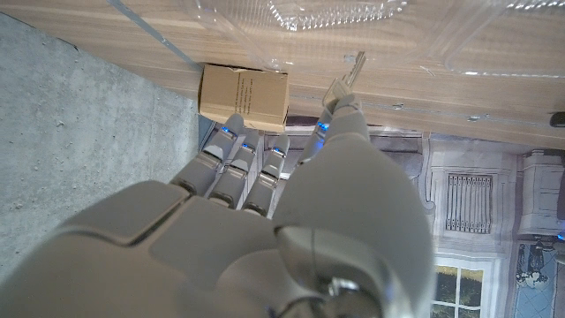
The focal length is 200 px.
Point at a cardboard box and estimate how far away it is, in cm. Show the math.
Position in the image: (248, 92)
Edge pixels: (200, 91), (287, 104)
Size in pixels = sqrt((287 - 200)**2 + (104 - 91)**2) = 88 px
Physical size ~ 15.3 cm
Distance from the camera = focal length * physical size / size in pixels = 200 * 15.3 / 88 = 34.8 cm
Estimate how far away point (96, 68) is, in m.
0.41
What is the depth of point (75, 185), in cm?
40.1
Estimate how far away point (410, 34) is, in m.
0.19
